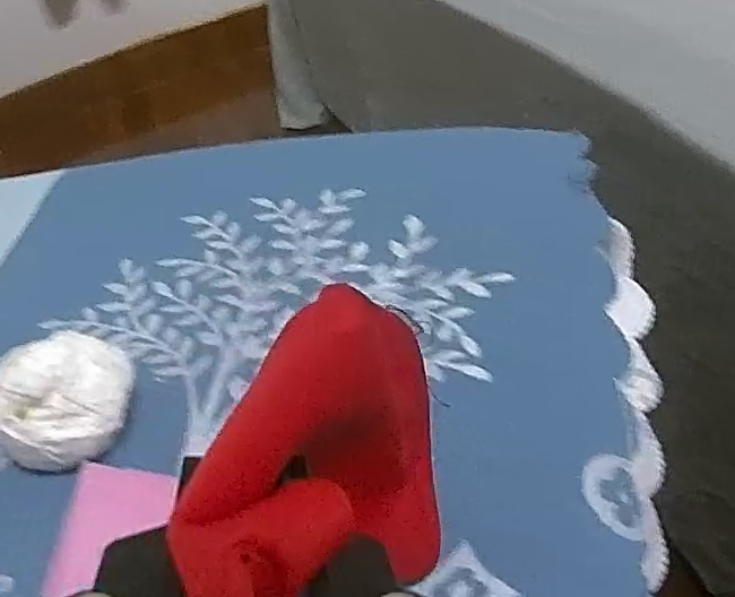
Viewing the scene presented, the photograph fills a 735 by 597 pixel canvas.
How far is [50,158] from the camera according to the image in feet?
6.05

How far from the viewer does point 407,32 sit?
96.9 cm

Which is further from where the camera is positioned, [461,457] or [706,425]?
[706,425]

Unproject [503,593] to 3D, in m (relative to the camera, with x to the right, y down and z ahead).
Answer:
(0.041, 0.082, 0.180)

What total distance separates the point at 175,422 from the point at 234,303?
0.07 metres

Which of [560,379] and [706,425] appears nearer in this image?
[560,379]

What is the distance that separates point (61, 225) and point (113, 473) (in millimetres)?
206

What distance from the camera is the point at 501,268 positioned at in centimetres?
29.0

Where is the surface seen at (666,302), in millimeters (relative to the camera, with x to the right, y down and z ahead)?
(269, 2, 578)

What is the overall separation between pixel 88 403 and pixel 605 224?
9.19 inches

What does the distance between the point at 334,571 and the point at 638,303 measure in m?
0.23

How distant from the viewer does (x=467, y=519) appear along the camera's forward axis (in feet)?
0.66

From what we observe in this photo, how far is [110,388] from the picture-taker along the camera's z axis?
231 millimetres

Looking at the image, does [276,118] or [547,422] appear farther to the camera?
[276,118]

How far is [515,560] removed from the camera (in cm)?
18.8

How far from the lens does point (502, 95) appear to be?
0.76m

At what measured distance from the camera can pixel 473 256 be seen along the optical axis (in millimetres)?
299

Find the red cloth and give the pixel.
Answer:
(309, 475)
